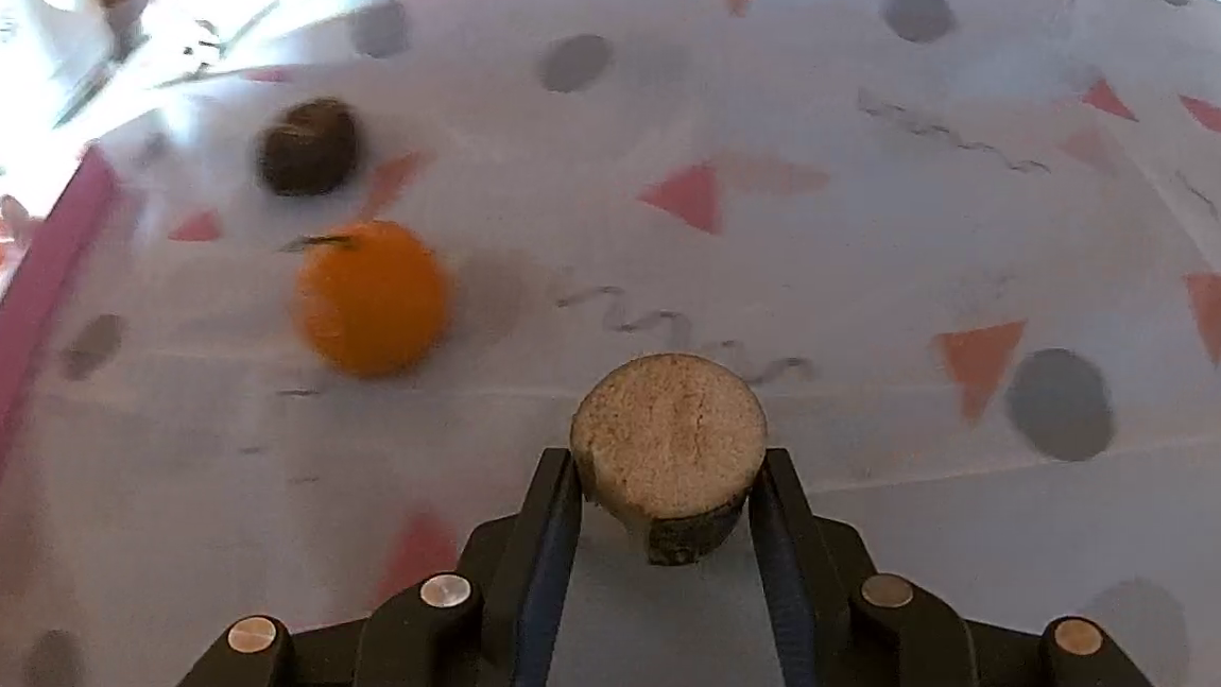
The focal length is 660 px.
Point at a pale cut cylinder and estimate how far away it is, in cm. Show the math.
Position in the image: (668, 440)
Opposite edges: (607, 375), (738, 515)
Span in the image = √((738 − 607)² + (515 − 375)²) = 192 px
Actual span ≈ 3.4 cm
Distance = focal length × actual span ÷ span in the image = 660 × 3.4 ÷ 192 = 11.7 cm
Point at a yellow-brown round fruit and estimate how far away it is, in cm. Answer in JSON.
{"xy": [367, 291], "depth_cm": 14.4}
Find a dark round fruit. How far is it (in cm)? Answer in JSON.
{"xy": [308, 152], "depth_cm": 19.8}
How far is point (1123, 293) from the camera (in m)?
0.15
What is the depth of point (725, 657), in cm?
11.0
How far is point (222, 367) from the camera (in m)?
0.16
